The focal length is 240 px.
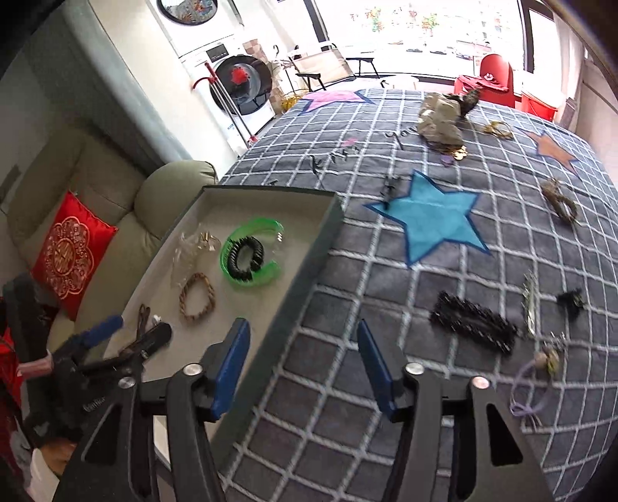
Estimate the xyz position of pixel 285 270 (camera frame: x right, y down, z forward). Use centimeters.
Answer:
(-1.7, 0.6, 22.8)

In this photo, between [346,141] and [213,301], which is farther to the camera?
[346,141]

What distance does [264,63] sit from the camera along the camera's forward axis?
50.56 inches

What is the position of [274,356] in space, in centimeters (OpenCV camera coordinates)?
(-2.2, 7.4, 17.9)

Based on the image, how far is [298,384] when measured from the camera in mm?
170

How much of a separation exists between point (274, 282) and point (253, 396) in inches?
4.19

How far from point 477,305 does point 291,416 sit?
0.560 feet

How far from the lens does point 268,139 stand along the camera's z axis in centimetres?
40.6

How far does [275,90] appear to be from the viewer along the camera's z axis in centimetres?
167.0

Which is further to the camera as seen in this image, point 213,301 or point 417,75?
point 417,75

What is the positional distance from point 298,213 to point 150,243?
0.46m

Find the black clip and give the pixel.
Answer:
(572,301)

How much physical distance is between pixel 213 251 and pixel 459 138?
36.6cm

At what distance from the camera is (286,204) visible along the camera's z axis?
255 mm

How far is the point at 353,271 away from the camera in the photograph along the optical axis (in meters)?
0.21

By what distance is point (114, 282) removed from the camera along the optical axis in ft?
1.66

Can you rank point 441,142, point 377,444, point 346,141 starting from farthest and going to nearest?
point 346,141 > point 441,142 > point 377,444

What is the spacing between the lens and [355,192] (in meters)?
0.26
